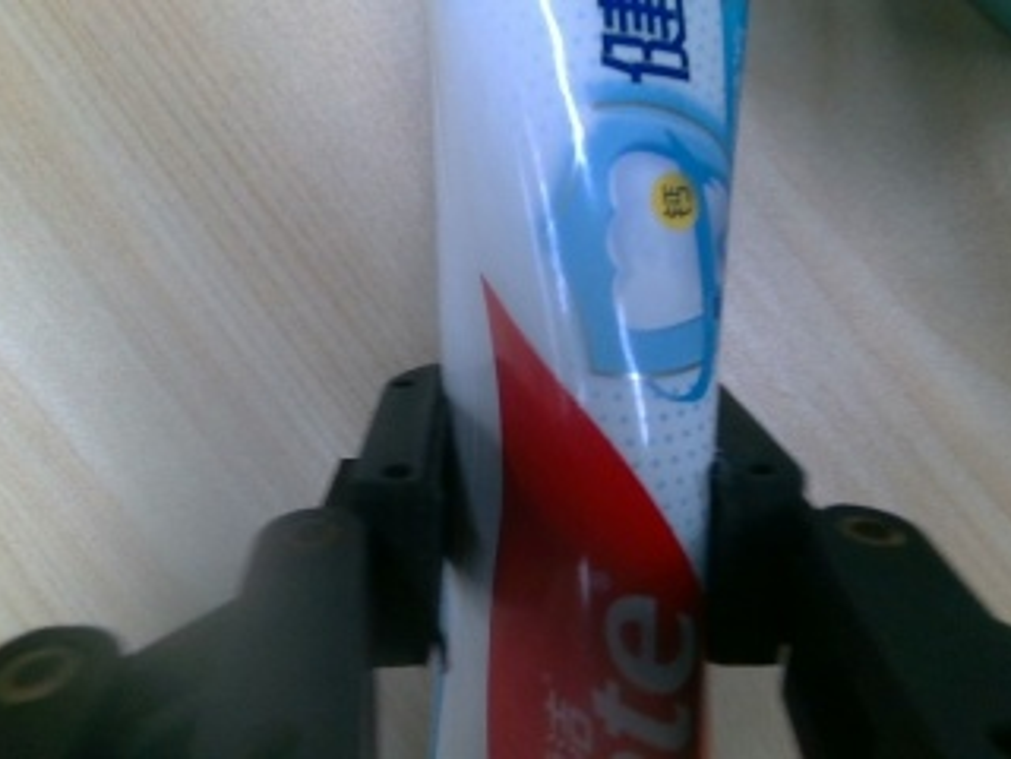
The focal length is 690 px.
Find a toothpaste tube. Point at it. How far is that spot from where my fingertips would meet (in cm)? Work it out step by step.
Where the fingertips would meet: pixel (539, 418), depth ≈ 11.2 cm
Toothpaste tube: pixel (586, 86), depth ≈ 6.6 cm
Forward = object depth − fingertip depth = 6.6 − 11.2 = -4.6 cm
Right of the fingertips ≈ 0.1 cm
Down from the fingertips ≈ -3.5 cm
Distance = √(forward² + right² + down²) = √((-4.6)² + 0.1² + (-3.5)²) = 5.8 cm
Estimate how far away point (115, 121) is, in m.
0.109
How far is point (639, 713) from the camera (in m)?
0.068
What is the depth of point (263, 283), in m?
0.112
